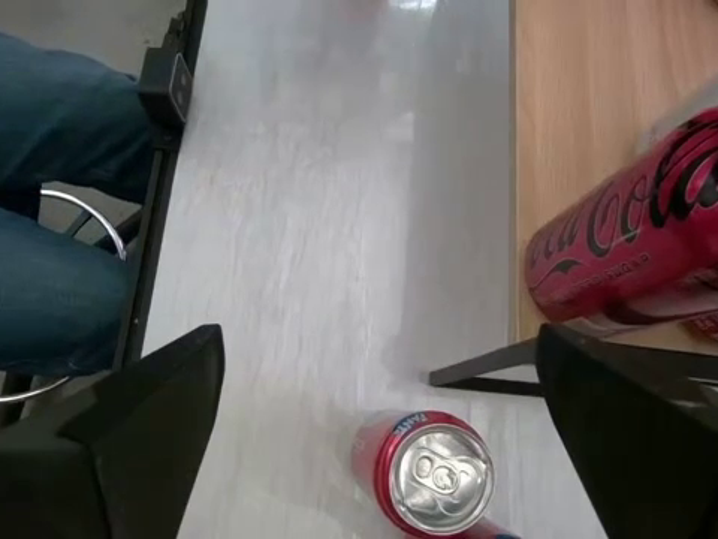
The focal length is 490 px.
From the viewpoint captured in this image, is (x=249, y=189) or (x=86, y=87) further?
(x=86, y=87)

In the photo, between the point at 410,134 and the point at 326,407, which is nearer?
the point at 326,407

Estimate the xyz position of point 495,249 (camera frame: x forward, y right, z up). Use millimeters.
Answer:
(420, 117, 17)

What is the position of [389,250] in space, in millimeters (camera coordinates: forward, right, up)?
(406, 25, 16)

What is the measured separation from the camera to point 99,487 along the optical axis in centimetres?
6.0

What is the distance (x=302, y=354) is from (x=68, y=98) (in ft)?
1.318

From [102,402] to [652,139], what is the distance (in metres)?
0.311

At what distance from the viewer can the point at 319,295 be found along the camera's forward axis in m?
0.386

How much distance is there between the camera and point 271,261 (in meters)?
0.389

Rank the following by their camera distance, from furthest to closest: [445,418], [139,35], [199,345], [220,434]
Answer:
[139,35] > [220,434] > [445,418] > [199,345]

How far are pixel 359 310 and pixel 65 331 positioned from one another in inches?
12.76

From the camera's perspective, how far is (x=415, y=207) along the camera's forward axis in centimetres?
42.1

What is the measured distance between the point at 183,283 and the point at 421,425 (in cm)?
21.9

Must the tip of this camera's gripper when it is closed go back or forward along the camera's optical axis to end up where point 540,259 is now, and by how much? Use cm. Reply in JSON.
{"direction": "forward", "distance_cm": 11.4}

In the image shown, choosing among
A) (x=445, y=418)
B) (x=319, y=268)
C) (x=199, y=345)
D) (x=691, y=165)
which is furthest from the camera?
(x=319, y=268)

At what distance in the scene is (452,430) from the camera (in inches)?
10.05

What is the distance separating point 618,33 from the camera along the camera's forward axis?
31.0 centimetres

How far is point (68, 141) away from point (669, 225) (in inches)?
22.94

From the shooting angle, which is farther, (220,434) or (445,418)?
(220,434)

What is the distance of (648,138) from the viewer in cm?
28.3

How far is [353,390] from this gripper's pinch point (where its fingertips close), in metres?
0.268

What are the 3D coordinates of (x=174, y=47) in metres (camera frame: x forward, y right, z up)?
(0.386, -0.150, 0.181)

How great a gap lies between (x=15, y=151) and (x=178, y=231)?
28.3cm

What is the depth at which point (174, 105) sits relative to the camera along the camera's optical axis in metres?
0.379

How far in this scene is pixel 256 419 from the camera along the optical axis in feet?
1.152

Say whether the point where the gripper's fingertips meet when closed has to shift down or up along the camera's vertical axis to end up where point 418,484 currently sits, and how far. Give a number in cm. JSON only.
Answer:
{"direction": "down", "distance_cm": 8.8}

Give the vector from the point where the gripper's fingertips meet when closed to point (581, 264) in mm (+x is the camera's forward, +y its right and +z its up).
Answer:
(88, 83, 21)
